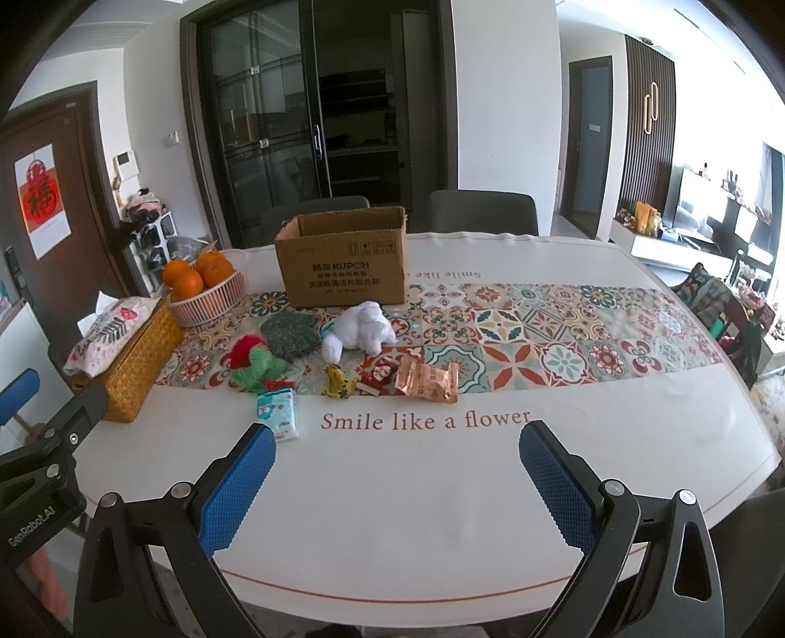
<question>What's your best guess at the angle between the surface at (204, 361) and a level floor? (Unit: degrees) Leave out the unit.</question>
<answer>0</answer>
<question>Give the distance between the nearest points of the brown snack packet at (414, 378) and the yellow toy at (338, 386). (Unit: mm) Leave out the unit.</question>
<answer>61</answer>
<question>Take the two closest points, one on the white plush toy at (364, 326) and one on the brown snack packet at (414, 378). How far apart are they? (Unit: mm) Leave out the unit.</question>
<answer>46</answer>
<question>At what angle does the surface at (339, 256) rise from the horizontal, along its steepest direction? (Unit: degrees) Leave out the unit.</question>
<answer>90</answer>
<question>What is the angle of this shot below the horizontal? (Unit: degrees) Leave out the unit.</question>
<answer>37</answer>
